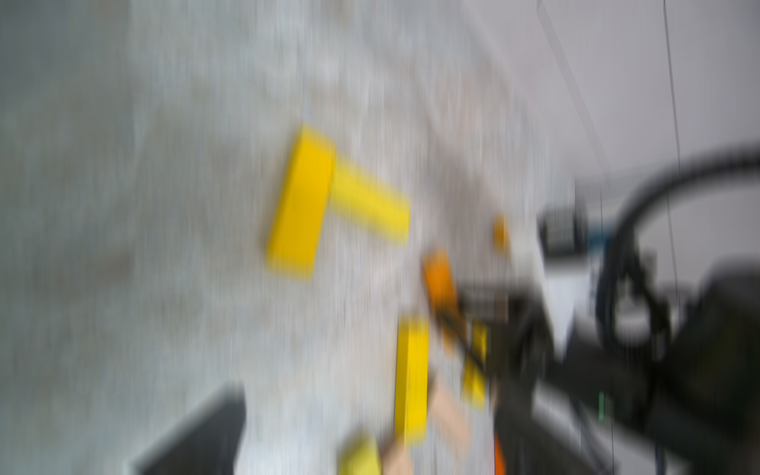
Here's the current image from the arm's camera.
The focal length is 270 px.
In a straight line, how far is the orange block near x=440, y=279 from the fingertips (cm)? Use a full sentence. The distance separating the orange block near x=440, y=279 from the fingertips is 19.1 cm.
